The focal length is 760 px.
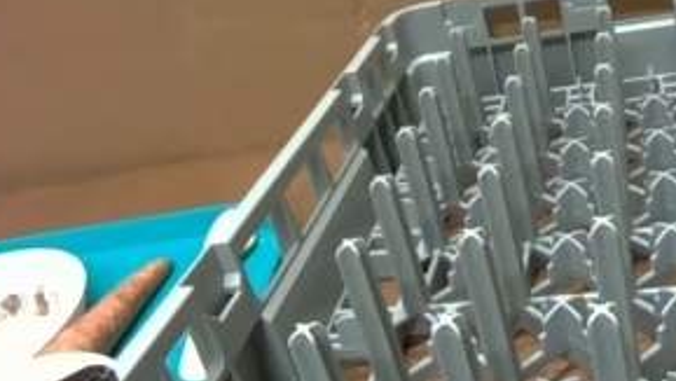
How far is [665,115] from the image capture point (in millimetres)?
473

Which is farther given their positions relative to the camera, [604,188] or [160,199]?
[160,199]

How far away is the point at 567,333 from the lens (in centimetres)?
33.7

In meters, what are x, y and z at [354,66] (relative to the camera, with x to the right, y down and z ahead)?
(0.012, -0.080, 0.492)

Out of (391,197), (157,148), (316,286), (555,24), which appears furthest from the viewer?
(157,148)

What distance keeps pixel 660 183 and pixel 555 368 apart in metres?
0.127

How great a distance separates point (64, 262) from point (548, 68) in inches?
14.28

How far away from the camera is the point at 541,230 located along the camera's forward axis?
42.3cm

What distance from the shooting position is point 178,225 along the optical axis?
57.6 cm

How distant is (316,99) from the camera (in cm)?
65.7

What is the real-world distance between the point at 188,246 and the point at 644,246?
317 mm

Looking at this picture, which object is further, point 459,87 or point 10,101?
point 10,101

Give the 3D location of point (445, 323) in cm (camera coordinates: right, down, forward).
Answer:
(3.7, 4.4, 25.4)

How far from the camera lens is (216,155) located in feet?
2.329

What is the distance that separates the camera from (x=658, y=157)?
1.438 feet

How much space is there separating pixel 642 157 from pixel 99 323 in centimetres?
33.1

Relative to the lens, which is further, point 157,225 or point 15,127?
point 15,127

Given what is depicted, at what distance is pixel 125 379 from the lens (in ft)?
0.898

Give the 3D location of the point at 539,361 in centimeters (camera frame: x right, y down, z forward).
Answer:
(9.0, 7.7, 33.6)

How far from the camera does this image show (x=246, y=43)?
645 mm

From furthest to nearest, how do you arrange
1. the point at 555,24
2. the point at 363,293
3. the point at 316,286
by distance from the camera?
the point at 555,24 → the point at 316,286 → the point at 363,293

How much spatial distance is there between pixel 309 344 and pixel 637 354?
5.31 inches

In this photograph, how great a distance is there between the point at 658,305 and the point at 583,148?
0.484 ft
